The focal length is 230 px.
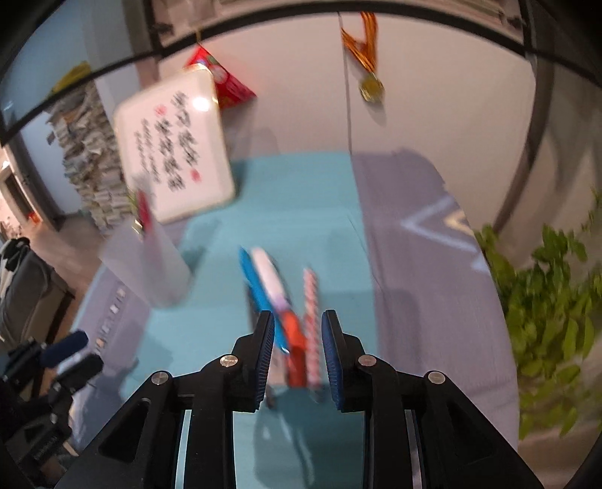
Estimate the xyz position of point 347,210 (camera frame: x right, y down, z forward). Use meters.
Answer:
(0.064, -0.062, 0.299)

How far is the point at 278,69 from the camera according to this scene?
42.1 cm

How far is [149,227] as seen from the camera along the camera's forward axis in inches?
7.35

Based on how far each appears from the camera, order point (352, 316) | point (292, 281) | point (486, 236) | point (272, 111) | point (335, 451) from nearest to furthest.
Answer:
point (335, 451) → point (352, 316) → point (292, 281) → point (486, 236) → point (272, 111)

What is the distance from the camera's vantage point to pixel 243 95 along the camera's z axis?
1.529 feet

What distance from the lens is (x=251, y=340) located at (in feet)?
0.307

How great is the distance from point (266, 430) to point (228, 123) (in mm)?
683

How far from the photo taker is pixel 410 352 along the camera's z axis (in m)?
0.175

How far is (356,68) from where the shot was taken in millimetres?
389

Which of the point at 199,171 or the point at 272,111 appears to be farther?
the point at 272,111

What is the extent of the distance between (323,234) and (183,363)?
213mm

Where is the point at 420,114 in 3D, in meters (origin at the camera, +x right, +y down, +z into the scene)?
(0.297, -0.351, 0.434)

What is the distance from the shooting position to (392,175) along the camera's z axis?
1.134 ft

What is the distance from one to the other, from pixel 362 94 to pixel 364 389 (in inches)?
22.94

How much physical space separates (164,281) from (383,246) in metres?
0.243

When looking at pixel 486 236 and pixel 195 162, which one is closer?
pixel 195 162

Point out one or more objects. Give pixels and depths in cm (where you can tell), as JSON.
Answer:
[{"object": "cup", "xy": [151, 263], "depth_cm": 19.1}, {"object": "green plant", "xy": [557, 309]}, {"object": "orange pen", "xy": [295, 339], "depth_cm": 18.9}, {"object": "striped pen", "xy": [311, 301], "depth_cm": 21.5}]

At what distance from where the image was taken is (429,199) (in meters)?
0.295
